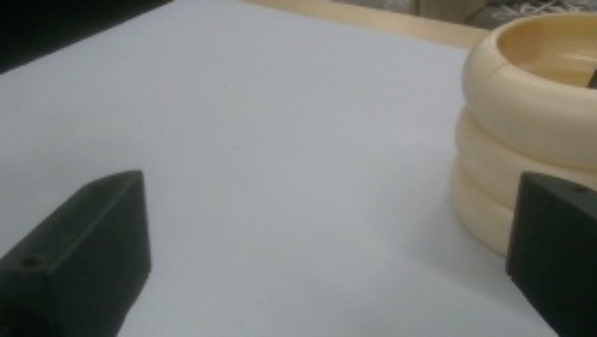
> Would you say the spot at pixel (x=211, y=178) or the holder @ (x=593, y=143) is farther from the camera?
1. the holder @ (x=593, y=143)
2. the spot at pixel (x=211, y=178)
2. the spot at pixel (x=211, y=178)
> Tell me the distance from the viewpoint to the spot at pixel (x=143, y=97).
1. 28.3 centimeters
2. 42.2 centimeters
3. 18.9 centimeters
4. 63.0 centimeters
2. 42.2 centimeters
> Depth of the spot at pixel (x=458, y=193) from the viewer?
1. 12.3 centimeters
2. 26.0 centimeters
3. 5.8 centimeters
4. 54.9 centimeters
2. 26.0 centimeters
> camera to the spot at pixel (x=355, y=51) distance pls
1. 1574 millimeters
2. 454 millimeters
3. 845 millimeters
2. 454 millimeters
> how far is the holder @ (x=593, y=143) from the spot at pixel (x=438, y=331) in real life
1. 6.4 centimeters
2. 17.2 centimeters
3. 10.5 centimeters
3. 10.5 centimeters
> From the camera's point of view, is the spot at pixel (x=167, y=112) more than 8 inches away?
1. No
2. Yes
2. Yes
